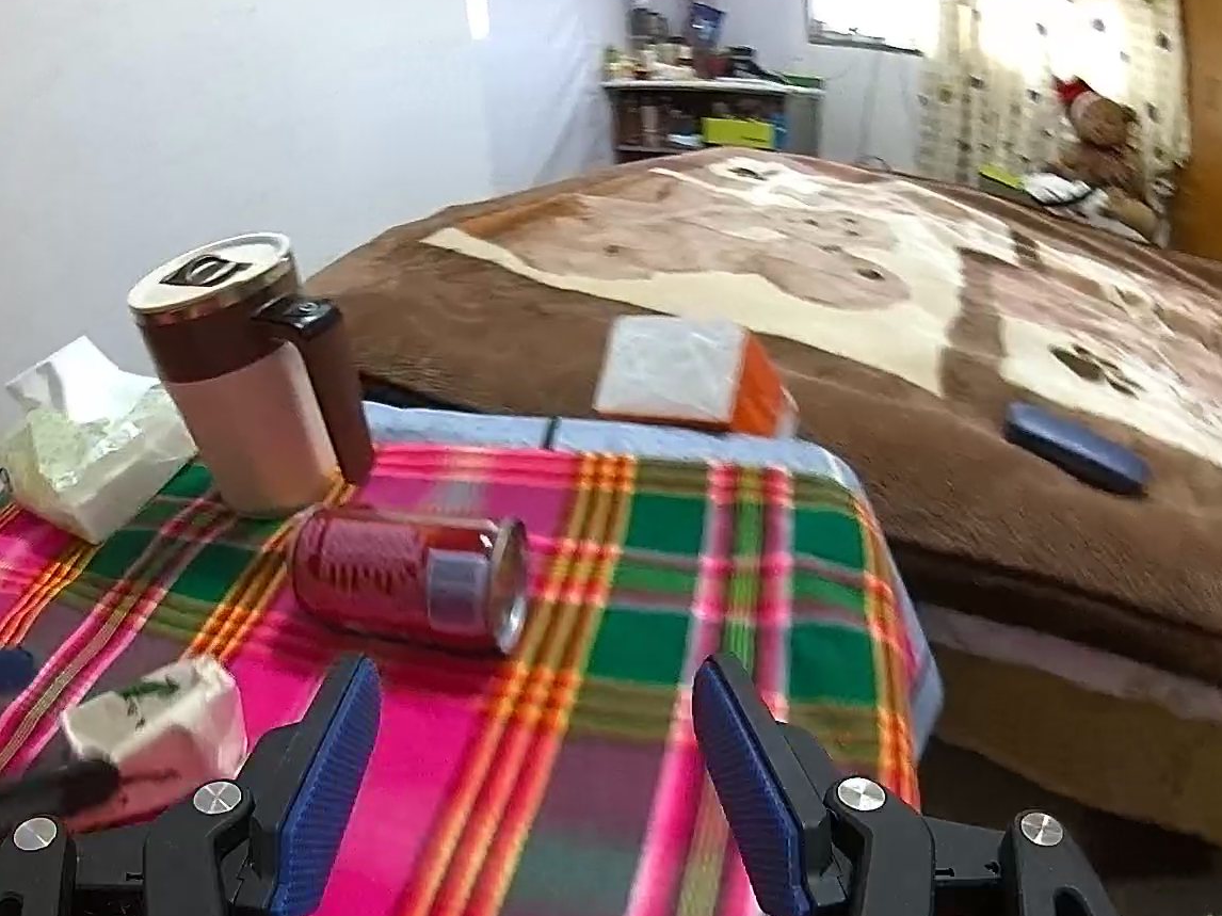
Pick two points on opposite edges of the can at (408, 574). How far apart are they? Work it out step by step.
True span ≈ 5.0 cm
Opposite edges: (402, 642), (415, 513)
Span in the image = sqrt((415 - 402)^2 + (642 - 513)^2) = 130 px
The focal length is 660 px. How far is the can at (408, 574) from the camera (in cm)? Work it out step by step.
Distance from the camera = focal length * true span / span in the image = 660 * 5.0 / 130 = 25.4 cm
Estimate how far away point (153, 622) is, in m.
0.281
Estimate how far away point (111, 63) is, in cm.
84.7
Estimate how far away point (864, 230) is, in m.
0.897
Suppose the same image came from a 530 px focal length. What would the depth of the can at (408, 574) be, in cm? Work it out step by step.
Distance from the camera = focal length * true span / span in the image = 530 * 5.0 / 130 = 20.4 cm
